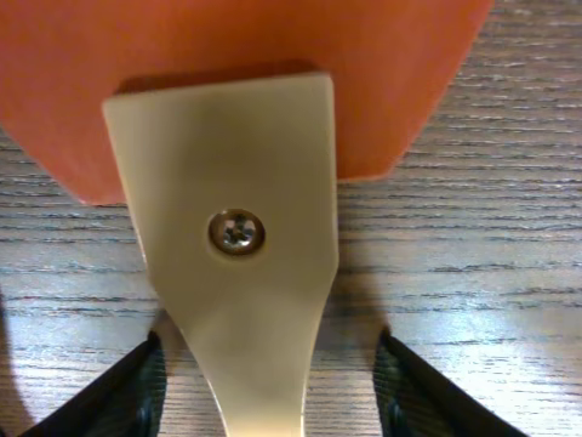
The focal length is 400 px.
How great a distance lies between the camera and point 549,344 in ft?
0.321

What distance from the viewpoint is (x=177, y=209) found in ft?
0.201

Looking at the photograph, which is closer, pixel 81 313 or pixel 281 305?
pixel 281 305

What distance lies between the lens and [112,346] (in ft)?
0.309

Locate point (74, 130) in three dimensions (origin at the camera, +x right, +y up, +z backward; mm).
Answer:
(-33, 14, -59)

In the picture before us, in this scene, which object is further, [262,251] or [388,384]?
[388,384]

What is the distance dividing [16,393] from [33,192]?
0.191 feet

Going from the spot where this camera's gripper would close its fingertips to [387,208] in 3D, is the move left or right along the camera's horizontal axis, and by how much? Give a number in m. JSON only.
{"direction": "right", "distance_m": 0.025}

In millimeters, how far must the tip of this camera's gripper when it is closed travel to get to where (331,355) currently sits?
15

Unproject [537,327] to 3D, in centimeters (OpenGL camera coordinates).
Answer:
(5.9, -2.6, -9.6)

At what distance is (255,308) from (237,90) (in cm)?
3.7

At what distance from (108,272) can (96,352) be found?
24mm

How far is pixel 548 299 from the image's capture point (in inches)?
3.66

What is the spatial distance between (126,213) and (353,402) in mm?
74

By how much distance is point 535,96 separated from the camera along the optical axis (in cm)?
7.5

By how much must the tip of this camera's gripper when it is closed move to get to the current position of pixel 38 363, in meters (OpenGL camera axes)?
(-0.058, -0.003, 0.000)

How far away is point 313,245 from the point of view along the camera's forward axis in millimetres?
65

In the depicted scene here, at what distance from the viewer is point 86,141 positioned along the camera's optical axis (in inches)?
2.35

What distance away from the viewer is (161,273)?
6.7 cm

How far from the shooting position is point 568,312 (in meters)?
0.095

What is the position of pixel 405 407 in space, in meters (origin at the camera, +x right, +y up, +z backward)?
(0.022, -0.036, -0.076)

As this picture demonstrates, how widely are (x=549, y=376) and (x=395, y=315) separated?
46mm

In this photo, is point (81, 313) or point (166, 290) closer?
point (166, 290)

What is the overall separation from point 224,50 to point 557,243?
0.262ft
